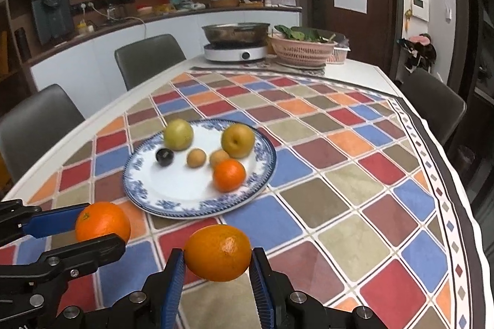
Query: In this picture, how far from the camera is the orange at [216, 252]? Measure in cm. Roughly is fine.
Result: Maybe 11 centimetres.
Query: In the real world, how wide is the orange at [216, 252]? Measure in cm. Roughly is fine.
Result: Maybe 4 centimetres.
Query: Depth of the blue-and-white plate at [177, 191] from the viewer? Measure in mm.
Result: About 289 millimetres.
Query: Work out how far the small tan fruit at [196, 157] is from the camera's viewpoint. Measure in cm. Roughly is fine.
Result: 31 centimetres, roughly.
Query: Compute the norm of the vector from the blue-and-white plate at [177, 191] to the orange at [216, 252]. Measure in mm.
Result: 188 millimetres
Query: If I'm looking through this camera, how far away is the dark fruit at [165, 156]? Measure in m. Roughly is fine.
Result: Roughly 0.32 metres from the viewpoint.
